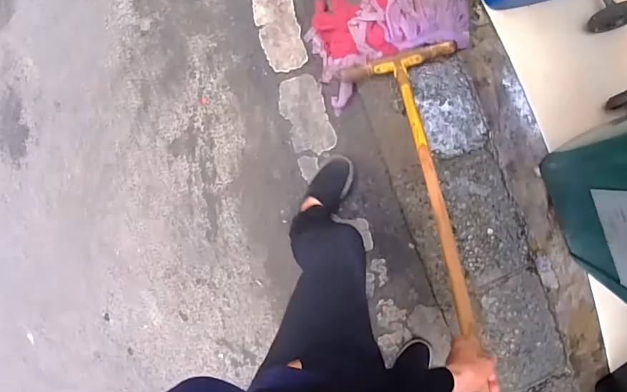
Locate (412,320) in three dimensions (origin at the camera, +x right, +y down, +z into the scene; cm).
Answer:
(28.8, 36.7, 123.6)

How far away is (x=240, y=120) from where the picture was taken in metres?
1.35

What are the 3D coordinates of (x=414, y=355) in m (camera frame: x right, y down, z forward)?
(0.283, 0.455, 1.174)

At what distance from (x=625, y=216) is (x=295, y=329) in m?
0.56

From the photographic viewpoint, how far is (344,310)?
65.3 centimetres

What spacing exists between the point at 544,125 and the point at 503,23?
305mm

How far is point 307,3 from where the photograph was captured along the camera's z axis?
4.378ft

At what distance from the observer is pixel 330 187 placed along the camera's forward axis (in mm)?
1194

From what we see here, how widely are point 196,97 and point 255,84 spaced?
0.21 m

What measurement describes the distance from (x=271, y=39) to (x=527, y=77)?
0.78 m

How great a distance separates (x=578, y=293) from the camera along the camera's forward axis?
3.542 feet

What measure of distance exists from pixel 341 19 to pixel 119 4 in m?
0.93

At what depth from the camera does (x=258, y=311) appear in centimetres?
132.0

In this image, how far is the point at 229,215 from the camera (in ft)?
4.44

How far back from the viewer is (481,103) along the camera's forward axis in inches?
43.96

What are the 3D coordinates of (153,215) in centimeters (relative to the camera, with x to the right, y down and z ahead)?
(-53.7, 5.7, 140.0)

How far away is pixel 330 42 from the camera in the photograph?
49.71 inches

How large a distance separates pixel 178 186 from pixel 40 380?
3.780 feet
